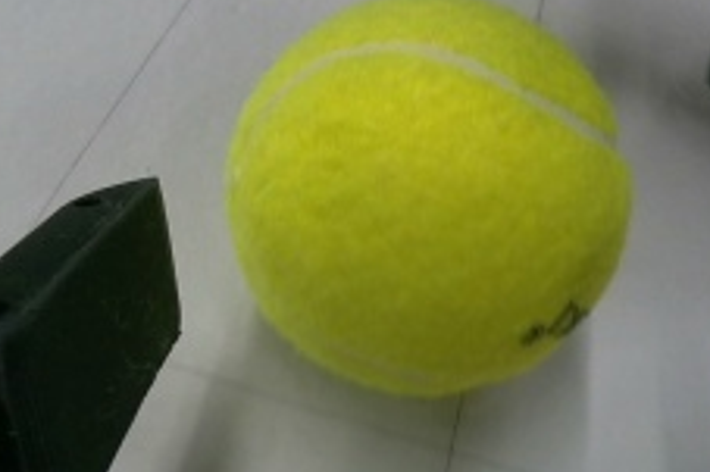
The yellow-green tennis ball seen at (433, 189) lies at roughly 8.7 cm from the camera.
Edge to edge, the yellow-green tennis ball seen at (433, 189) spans 6.0 cm.
